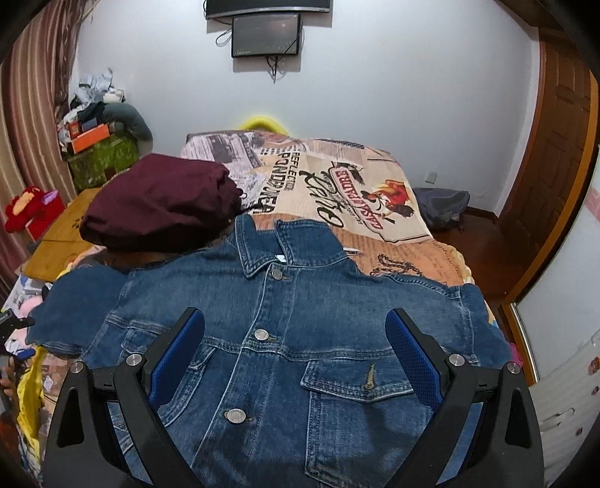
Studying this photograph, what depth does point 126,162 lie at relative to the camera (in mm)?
1254

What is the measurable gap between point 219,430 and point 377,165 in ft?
2.51

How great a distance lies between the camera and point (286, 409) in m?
0.17

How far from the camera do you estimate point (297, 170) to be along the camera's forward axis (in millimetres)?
627

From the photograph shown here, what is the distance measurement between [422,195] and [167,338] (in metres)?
1.56

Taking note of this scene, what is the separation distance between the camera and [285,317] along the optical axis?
272mm

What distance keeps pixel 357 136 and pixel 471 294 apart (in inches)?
52.83

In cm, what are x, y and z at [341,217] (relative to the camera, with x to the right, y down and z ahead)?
(9.9, -6.5, 46.7)

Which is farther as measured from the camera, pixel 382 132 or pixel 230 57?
pixel 382 132

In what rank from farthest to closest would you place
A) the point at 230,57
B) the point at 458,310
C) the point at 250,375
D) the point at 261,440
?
the point at 230,57 > the point at 458,310 > the point at 250,375 > the point at 261,440

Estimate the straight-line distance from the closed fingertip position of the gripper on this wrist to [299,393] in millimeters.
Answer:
111

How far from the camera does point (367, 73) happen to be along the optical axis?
1029 mm

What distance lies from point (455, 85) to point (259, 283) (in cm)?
168.6

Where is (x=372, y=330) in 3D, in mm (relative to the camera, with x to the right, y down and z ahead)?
(89, 92, 237)

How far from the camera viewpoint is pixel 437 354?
6.9cm

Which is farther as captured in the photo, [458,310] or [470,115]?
[470,115]

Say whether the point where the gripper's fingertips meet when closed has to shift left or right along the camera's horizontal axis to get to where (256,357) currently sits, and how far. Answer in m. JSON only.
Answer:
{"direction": "left", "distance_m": 0.039}

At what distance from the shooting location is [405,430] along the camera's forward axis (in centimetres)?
13.1

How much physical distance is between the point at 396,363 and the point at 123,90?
2.02 meters

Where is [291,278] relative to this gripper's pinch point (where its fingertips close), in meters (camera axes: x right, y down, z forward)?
(-0.003, 0.004, 0.189)

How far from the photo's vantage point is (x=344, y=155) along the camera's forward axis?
68.0 centimetres

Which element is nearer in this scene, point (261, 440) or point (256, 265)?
point (261, 440)

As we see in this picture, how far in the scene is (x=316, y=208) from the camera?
1.511ft

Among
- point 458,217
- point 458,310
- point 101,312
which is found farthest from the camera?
point 458,217

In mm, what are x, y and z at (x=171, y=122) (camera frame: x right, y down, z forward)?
(-841, -872, 1281)

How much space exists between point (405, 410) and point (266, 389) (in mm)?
127

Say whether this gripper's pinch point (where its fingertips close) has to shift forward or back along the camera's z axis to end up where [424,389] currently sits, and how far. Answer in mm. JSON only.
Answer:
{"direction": "back", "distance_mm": 66}
